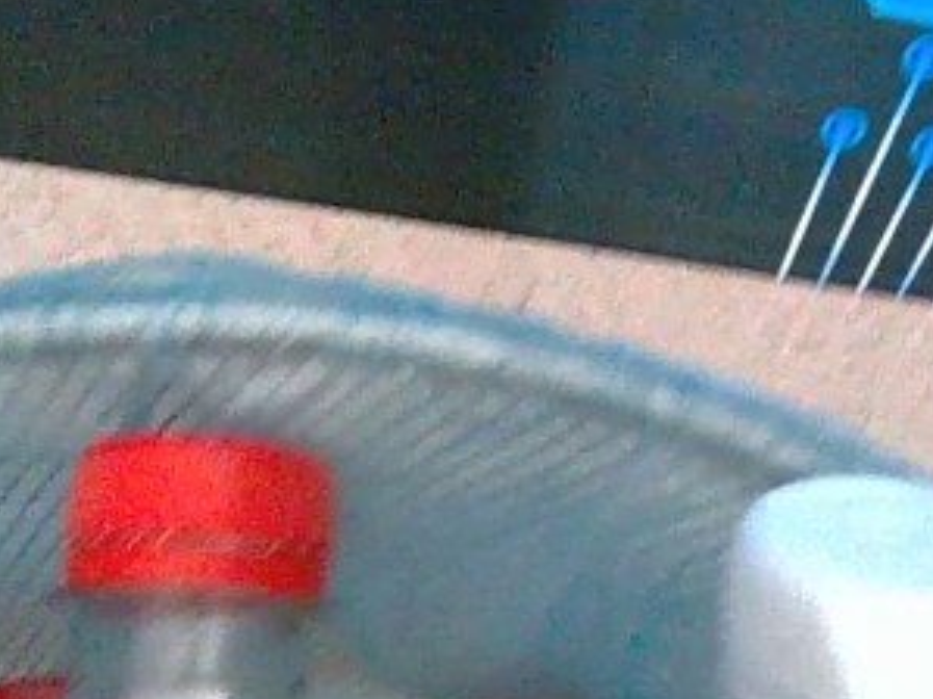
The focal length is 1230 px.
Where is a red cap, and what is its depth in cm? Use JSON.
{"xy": [170, 510], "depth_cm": 13.2}
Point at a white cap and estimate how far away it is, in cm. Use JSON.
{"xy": [890, 606], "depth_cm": 11.7}
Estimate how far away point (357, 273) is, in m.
0.501
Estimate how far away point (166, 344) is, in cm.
13.8
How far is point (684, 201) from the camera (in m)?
0.506
